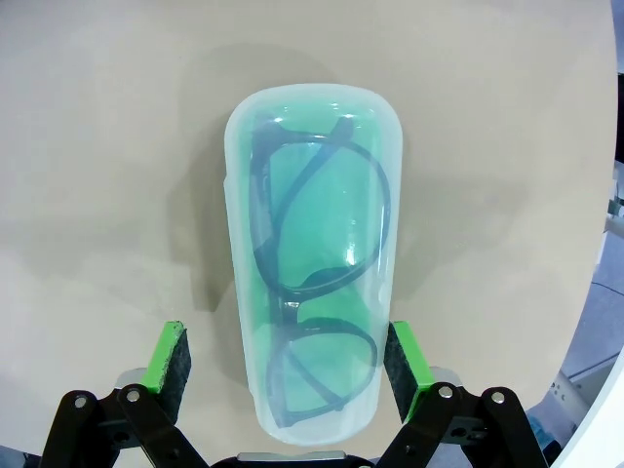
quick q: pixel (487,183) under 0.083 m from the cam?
no

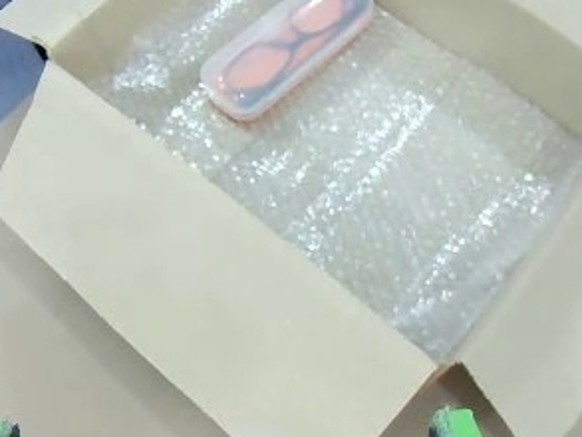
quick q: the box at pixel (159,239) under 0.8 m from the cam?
yes

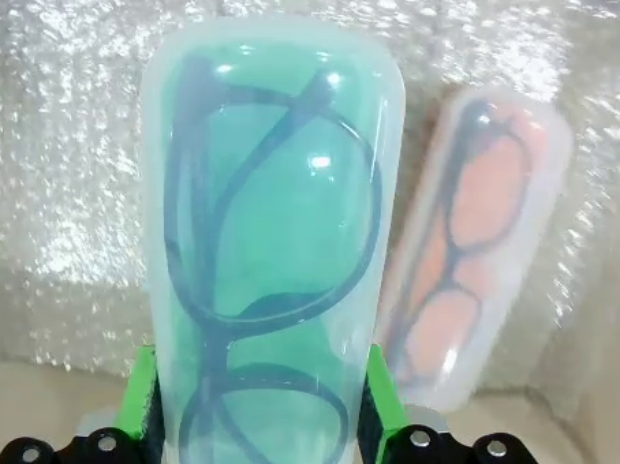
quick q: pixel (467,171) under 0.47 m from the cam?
yes

